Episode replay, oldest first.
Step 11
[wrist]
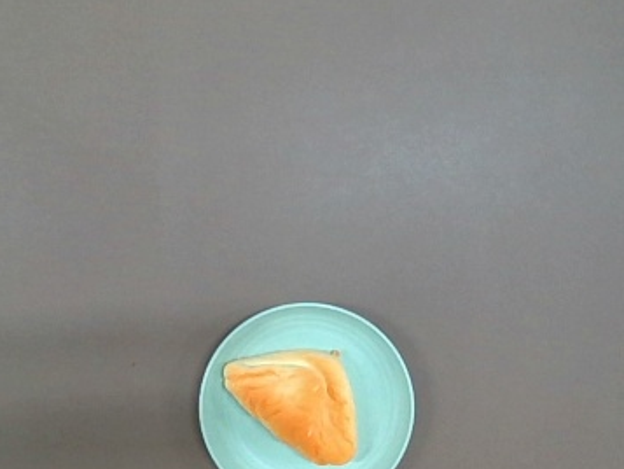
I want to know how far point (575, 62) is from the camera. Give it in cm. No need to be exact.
~63cm

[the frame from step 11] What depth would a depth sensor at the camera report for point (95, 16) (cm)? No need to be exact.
~63cm

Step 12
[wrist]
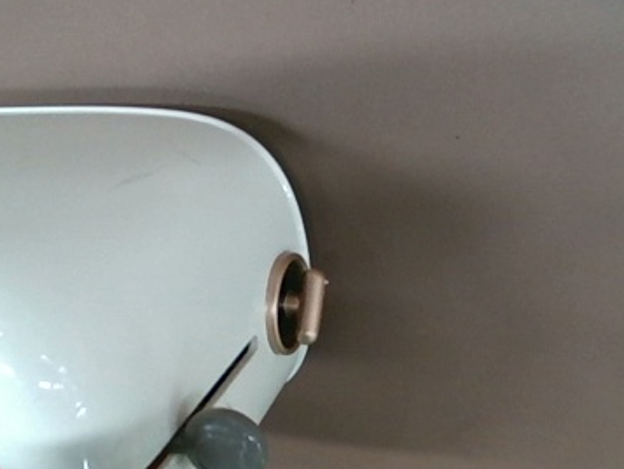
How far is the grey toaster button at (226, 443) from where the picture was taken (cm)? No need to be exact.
~18cm

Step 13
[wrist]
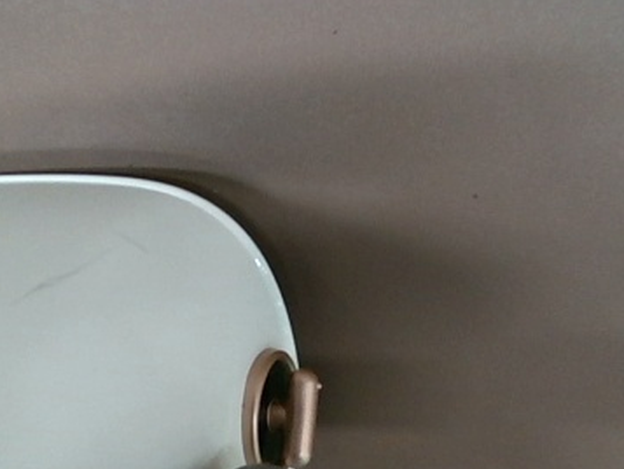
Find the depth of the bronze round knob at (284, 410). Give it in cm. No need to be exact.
~19cm

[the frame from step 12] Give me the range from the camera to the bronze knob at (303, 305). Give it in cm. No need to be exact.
~25cm

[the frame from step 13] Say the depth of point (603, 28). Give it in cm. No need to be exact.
~18cm

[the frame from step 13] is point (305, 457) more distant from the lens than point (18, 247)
yes

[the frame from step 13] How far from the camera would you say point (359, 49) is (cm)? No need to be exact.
~20cm

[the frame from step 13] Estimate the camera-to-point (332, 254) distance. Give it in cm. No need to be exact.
~22cm

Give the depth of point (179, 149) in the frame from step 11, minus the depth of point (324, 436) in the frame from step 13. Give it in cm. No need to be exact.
39cm

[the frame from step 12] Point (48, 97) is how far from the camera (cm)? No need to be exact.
~30cm

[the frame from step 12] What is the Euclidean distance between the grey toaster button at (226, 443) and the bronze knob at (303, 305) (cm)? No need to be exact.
~8cm

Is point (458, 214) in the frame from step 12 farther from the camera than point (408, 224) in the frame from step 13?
yes

